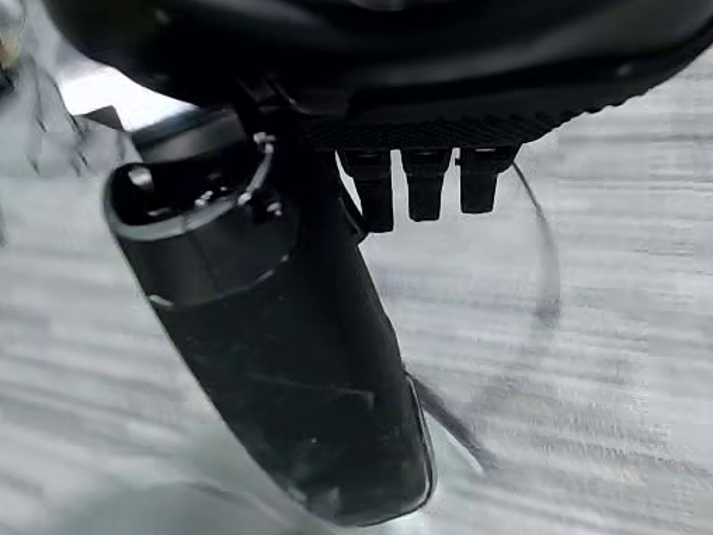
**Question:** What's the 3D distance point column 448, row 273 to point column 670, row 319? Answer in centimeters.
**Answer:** around 32.2 centimeters

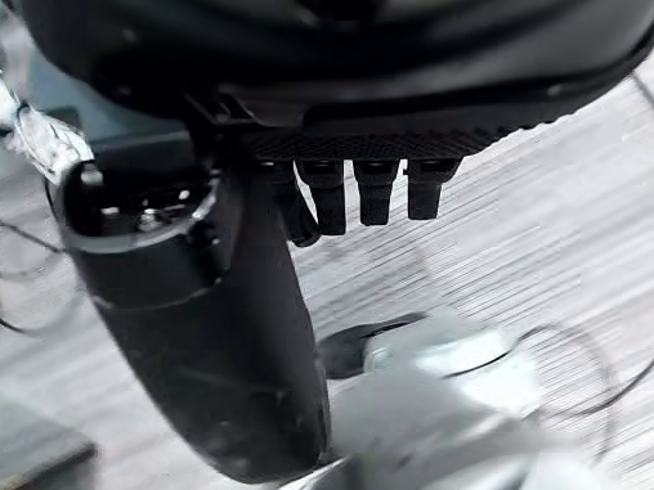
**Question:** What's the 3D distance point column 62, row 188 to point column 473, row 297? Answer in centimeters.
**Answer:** around 59.9 centimeters

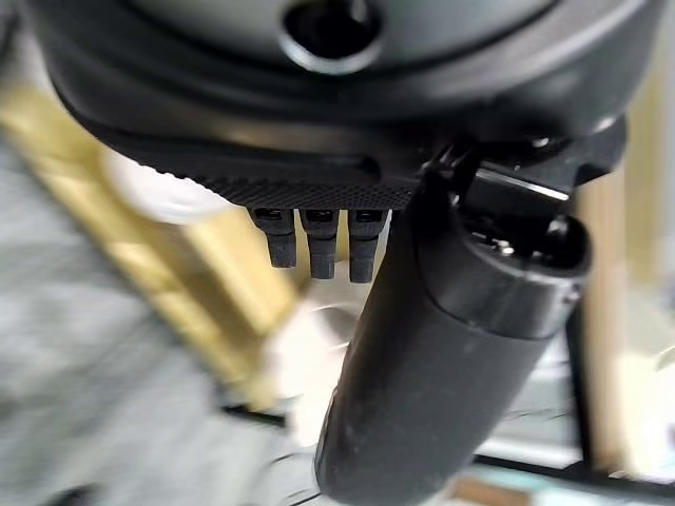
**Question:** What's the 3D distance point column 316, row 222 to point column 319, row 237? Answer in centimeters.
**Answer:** around 2.0 centimeters

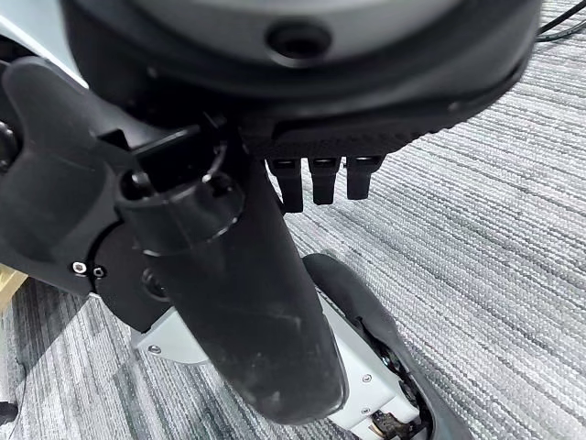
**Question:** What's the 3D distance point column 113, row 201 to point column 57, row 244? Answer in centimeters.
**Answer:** around 2.3 centimeters

